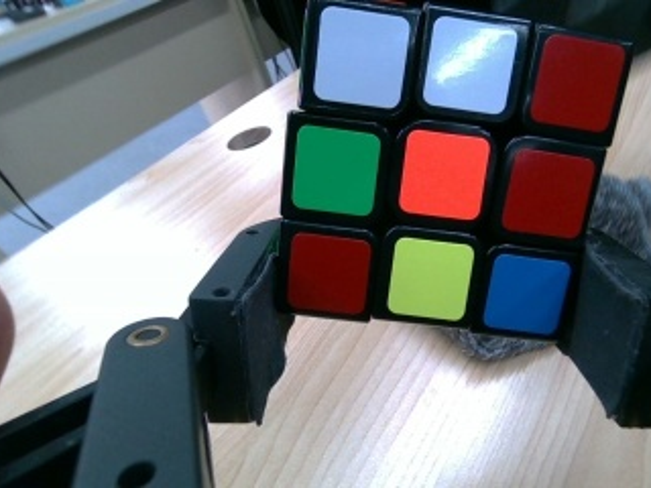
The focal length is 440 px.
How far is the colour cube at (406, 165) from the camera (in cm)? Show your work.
Actual size ≈ 6.0 cm
Opposite edges: (286, 146), (592, 195)
Size in the image = sqrt((592 - 286)^2 + (195 - 146)^2) = 310 px
Distance = focal length * actual size / size in the image = 440 * 6.0 / 310 = 8.5 cm
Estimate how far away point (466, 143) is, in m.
0.08
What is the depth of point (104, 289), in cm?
31.9
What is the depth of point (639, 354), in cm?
7.1
